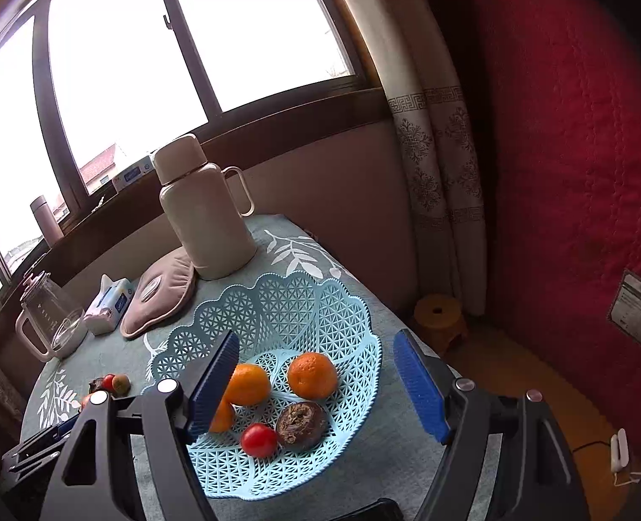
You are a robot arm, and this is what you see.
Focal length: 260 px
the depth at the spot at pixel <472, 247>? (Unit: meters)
0.802 m

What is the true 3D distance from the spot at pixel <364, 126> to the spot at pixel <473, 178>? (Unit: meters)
0.387 m

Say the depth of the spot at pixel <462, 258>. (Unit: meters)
0.851 m

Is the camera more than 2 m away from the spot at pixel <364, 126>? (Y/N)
N

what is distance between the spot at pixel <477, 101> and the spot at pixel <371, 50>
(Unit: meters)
0.374 m

